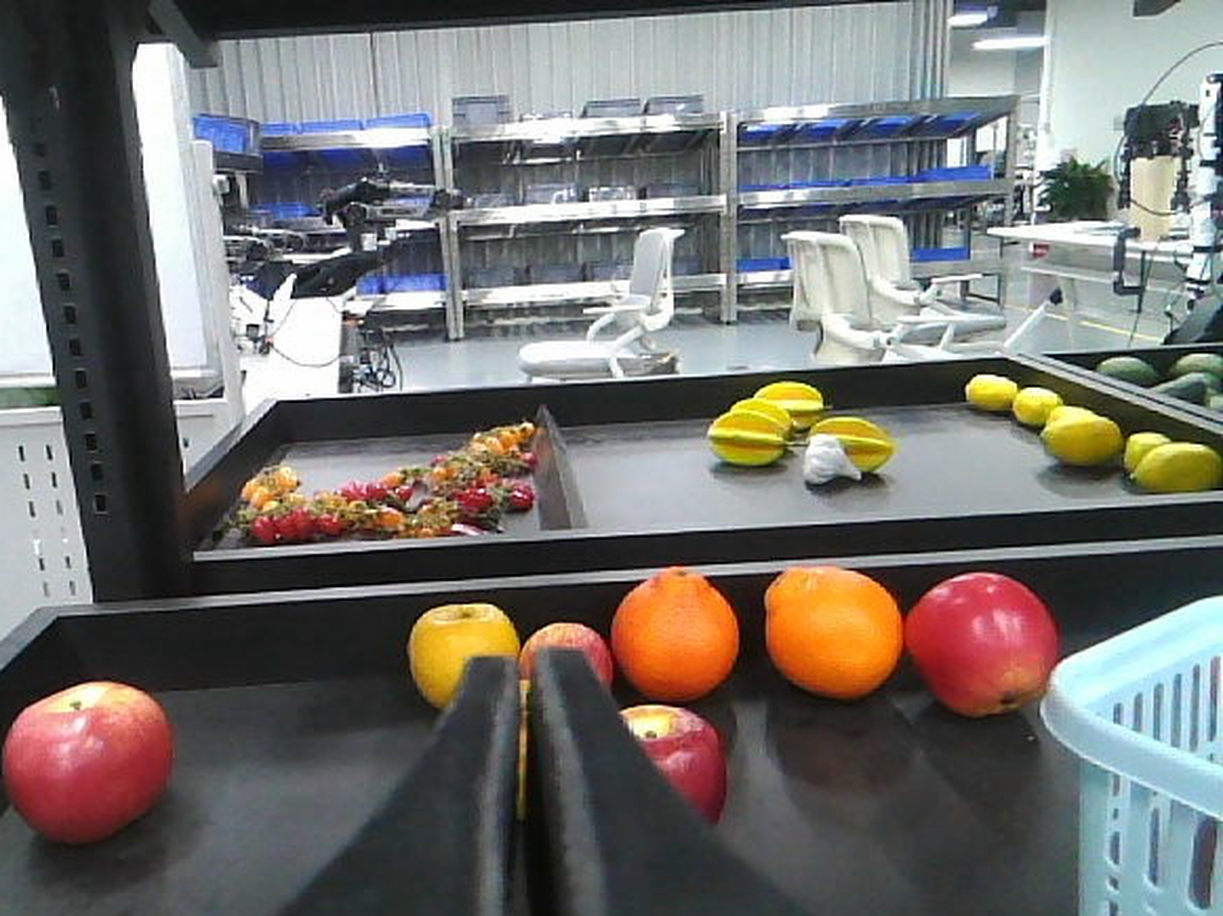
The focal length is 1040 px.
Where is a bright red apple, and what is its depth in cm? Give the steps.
Pixel: (89, 752)
Edges: (55, 692), (122, 826)
Apparent span = sqrt((122 - 55)^2 + (826 - 692)^2) = 150 px
Actual span: about 8.6 cm
Depth = focal length * actual span / apparent span = 1040 * 8.6 / 150 = 59.6 cm
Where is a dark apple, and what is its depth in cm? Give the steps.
Pixel: (981, 636)
Edges: (925, 677), (1045, 608)
Apparent span = sqrt((1045 - 925)^2 + (677 - 608)^2) = 138 px
Actual span: about 9.0 cm
Depth = focal length * actual span / apparent span = 1040 * 9.0 / 138 = 67.8 cm
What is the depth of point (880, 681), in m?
0.720
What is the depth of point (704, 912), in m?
0.069
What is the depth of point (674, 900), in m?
0.070
